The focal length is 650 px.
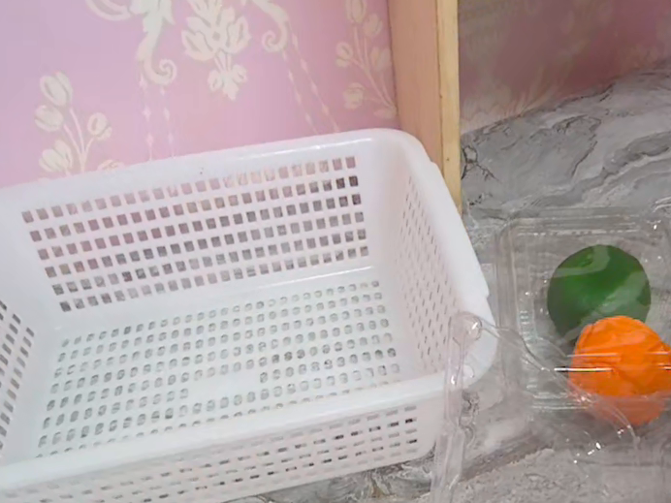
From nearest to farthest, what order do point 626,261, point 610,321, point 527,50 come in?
point 610,321
point 626,261
point 527,50

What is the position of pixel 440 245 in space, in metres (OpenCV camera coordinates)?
(0.069, -0.002, 0.417)

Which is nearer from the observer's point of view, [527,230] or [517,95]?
[527,230]

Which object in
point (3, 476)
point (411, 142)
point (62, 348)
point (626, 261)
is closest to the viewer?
point (3, 476)

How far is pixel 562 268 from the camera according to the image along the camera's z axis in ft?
1.501

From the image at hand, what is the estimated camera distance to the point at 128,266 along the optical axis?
0.552 m

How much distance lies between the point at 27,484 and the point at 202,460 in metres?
0.081

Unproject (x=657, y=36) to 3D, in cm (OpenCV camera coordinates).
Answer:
(40.4, -24.8, 81.3)

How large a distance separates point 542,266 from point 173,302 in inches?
12.10

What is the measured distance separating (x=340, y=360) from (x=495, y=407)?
4.77 inches

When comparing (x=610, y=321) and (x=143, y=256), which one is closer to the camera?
(x=610, y=321)

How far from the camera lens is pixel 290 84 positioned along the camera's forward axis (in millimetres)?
657

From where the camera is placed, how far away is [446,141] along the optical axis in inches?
19.94

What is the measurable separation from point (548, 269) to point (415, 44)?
200 mm

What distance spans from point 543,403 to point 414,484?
108 millimetres

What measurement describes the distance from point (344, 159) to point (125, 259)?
7.35 inches

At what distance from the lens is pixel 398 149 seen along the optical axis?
1.687 feet

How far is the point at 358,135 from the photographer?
0.528m

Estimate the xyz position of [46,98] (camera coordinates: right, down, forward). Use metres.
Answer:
(-0.222, -0.106, 0.585)

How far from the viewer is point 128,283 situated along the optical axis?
21.86 inches

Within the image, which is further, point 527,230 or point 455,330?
point 527,230

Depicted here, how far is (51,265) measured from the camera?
547 millimetres

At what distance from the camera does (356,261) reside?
559 mm
